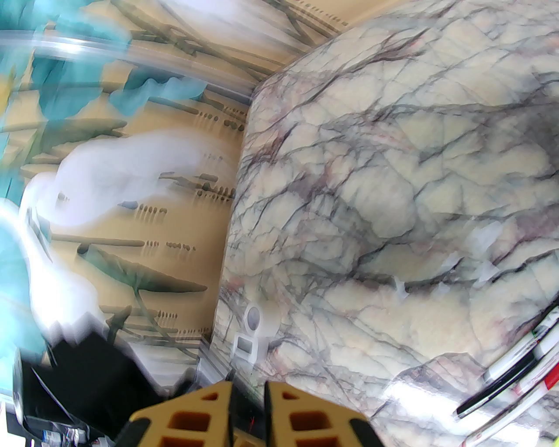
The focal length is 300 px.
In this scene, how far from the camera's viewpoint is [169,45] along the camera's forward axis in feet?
2.021

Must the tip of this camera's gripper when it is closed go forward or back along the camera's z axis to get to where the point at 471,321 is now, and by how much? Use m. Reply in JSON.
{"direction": "forward", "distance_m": 0.121}

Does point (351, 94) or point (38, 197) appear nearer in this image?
point (351, 94)

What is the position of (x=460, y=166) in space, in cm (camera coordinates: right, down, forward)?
(22.2, -6.3, 24.6)

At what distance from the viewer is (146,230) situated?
0.707 metres

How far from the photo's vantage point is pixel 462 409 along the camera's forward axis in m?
0.180

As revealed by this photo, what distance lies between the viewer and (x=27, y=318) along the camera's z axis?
1.826 ft

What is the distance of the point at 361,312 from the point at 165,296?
0.542 m

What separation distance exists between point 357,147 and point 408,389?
32.8cm

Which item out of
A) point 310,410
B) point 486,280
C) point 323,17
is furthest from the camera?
point 323,17

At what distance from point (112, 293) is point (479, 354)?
2.453 feet

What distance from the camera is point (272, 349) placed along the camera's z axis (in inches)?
19.28

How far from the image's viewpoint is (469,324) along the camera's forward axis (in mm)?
211

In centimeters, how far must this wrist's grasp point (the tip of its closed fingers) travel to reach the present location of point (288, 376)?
40.6

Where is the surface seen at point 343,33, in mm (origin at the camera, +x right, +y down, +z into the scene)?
(175, -371, 450)

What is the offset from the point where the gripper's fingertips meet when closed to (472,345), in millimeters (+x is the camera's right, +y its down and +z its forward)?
(212, 67, 111)

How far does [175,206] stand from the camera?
74.0 cm

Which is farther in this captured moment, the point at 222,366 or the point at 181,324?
the point at 181,324

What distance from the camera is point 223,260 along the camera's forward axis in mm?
805

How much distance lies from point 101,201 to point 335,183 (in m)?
0.542

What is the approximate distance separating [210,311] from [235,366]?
9.01 inches

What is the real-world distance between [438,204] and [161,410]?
0.315m

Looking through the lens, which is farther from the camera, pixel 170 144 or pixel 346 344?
pixel 170 144

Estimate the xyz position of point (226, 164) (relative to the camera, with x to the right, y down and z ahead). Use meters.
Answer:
(-0.071, -0.170, 0.801)

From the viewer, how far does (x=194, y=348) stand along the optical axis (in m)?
0.778

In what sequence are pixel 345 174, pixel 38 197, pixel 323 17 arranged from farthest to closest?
pixel 38 197 > pixel 323 17 > pixel 345 174

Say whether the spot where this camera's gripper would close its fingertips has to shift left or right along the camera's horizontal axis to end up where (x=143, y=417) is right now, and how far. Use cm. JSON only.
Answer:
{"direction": "left", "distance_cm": 3.1}
